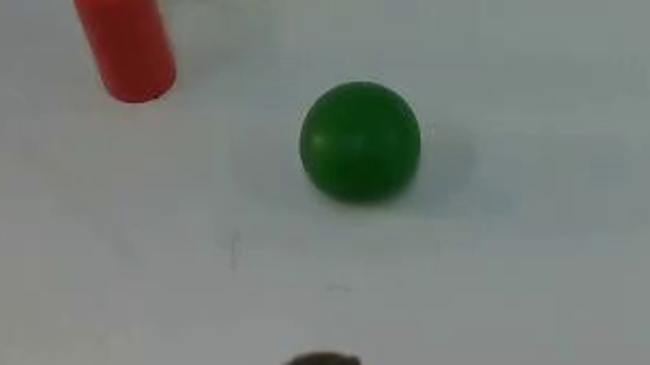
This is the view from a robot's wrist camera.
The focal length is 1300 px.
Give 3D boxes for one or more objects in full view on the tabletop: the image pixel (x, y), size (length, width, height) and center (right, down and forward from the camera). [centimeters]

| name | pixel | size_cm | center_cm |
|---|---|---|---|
| green ball | [357, 142] | [3.9, 3.3, 3.6] | [1.3, -1.0, 46.7] |

